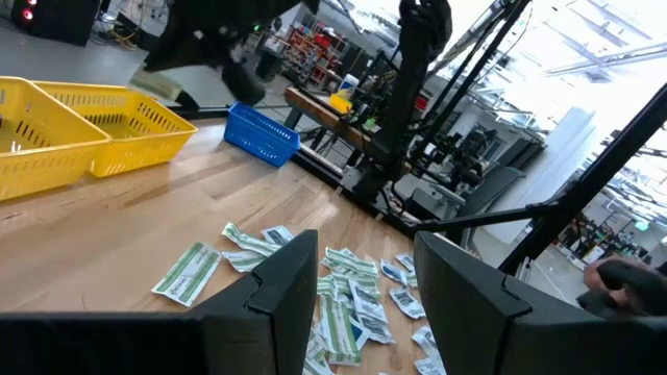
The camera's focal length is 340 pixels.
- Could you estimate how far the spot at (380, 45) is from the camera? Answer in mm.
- 3856 mm.
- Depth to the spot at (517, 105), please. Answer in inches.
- 158.7 in.
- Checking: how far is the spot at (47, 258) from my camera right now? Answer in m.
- 0.254 m.
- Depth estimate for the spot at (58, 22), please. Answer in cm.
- 255.8 cm.
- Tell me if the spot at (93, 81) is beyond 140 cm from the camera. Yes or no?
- Yes.
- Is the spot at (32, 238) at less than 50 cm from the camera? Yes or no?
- Yes.
